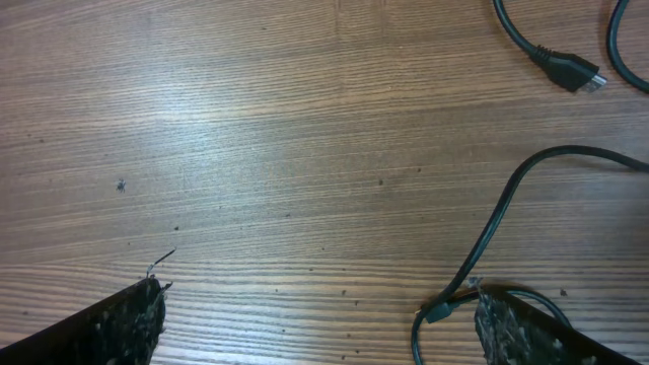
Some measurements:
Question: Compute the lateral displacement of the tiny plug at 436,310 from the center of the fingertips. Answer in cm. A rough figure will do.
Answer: 9cm right

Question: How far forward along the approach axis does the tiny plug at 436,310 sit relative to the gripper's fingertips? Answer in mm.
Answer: approx. 126mm

